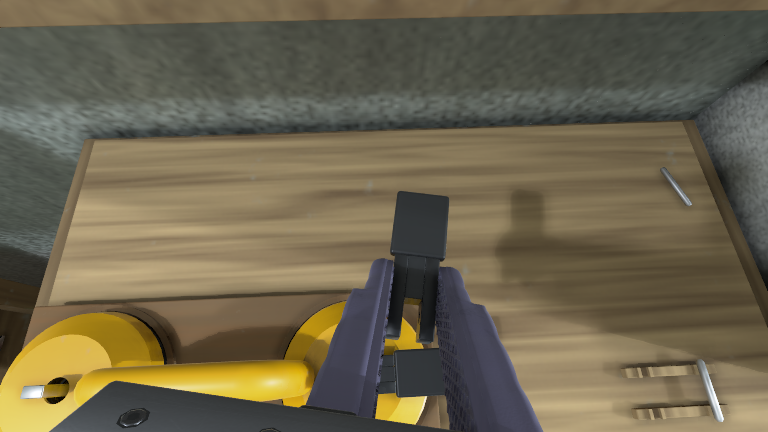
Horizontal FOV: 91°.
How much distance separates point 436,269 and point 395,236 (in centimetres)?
2.8

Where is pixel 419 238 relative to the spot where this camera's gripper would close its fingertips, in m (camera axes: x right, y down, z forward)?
(0.003, -0.025, -0.001)

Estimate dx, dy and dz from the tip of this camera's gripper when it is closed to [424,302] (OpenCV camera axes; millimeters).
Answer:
(4, 7, -14)

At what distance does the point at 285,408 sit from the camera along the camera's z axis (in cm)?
7.2

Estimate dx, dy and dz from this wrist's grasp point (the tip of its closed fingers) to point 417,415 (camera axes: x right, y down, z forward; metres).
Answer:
(0.009, 0.111, 0.074)

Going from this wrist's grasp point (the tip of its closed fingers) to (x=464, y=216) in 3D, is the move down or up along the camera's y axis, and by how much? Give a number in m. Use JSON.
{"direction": "up", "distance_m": 0.036}

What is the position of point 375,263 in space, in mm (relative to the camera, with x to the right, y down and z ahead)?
(-4, 24, 193)

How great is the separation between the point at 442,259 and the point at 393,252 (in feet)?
0.087

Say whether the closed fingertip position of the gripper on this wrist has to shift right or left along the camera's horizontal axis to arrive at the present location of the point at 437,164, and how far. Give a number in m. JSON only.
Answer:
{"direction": "right", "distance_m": 0.042}

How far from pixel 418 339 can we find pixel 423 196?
0.077 metres

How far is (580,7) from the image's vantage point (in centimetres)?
17.5

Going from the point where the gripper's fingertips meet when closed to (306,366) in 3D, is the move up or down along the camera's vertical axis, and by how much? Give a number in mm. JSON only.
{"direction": "down", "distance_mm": 70}

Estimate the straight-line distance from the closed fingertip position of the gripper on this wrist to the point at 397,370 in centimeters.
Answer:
8.4

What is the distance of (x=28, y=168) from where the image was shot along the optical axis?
0.491 meters

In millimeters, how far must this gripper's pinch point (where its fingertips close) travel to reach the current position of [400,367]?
83

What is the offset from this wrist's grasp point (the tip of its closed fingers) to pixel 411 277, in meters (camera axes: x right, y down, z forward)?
(-0.002, -0.005, -0.009)

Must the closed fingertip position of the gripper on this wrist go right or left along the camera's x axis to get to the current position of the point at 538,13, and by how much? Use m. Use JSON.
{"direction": "right", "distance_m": 0.056}

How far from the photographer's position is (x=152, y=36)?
312 mm

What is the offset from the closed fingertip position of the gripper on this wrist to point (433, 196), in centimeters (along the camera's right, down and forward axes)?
(1.2, -4.8, 0.8)

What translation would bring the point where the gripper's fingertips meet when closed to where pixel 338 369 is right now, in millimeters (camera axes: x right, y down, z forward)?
(-29, 5, -102)
